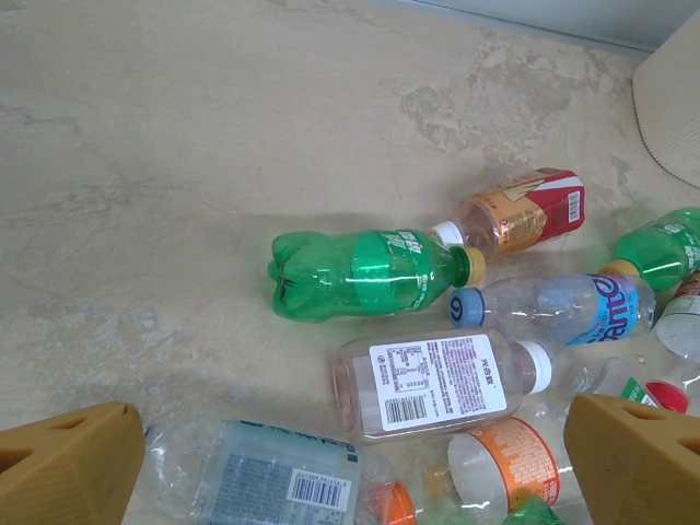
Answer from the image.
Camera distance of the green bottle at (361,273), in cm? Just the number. 27.7
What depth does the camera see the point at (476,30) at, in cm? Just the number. 51.8
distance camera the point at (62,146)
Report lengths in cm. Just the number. 30.3
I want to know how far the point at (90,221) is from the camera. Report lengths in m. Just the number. 0.289
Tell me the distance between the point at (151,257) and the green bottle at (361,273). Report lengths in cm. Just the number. 14.5
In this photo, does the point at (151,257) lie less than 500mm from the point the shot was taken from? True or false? true
